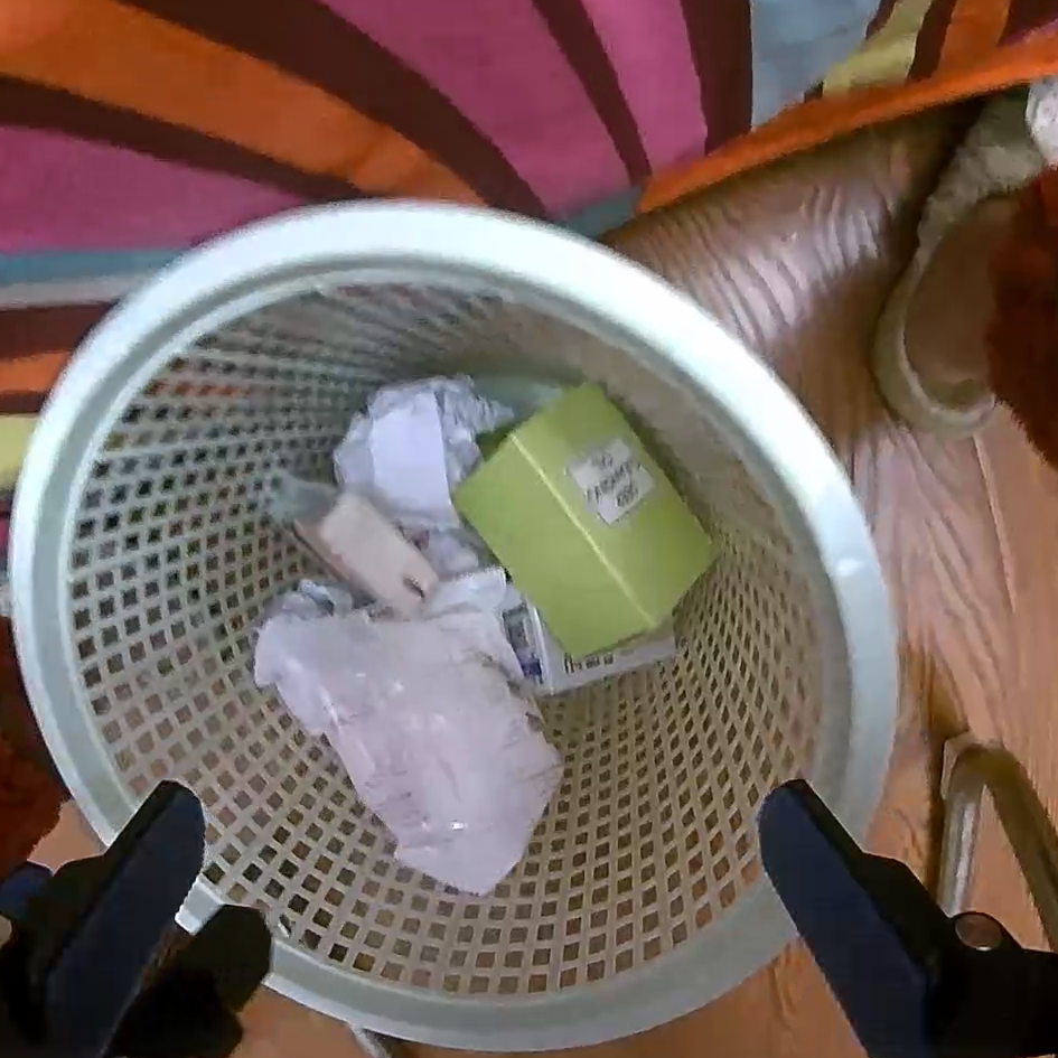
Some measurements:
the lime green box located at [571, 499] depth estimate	22.8 cm
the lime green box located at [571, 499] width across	7.0 cm
